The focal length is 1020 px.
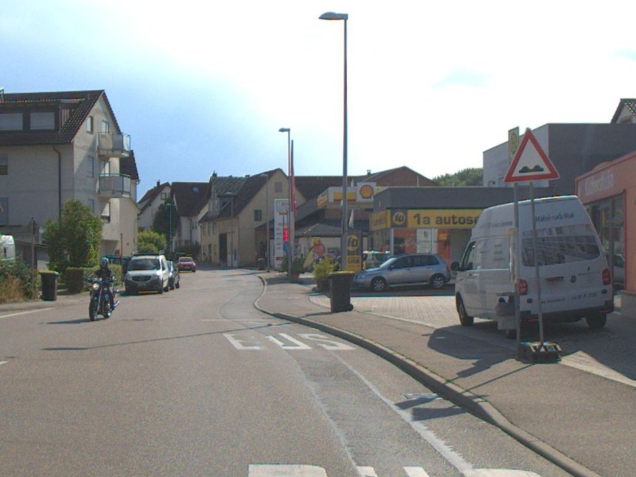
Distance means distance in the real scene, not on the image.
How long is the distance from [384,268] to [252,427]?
113 ft

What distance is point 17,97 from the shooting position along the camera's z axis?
7173 centimetres

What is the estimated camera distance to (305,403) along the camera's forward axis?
11329 millimetres

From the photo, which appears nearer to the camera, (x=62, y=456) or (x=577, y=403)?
(x=62, y=456)

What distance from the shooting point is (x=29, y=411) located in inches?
413

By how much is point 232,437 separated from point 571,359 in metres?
7.45

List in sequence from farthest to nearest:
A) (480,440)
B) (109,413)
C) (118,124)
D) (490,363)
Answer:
(118,124), (490,363), (109,413), (480,440)

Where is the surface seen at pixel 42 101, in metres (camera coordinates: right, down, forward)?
(-18.00, -8.51, 66.41)

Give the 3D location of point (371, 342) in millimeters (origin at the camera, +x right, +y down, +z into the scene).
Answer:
(1003, 1832, 19021)

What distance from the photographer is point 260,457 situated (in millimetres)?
8128

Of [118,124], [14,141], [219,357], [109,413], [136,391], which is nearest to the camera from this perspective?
[109,413]

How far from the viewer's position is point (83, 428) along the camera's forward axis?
30.7 ft

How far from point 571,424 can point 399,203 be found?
120 ft

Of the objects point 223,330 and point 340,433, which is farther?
point 223,330

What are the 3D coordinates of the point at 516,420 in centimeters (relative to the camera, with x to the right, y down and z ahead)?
(194, 170, 1005)

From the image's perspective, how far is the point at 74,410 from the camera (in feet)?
34.9

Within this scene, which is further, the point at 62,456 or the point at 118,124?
the point at 118,124

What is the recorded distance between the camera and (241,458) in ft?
26.7

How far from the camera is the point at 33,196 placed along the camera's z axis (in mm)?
66502

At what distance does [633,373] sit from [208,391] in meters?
5.46

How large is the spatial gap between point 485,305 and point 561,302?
257 cm

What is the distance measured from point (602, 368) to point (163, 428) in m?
6.64

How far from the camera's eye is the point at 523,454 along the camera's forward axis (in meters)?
8.57
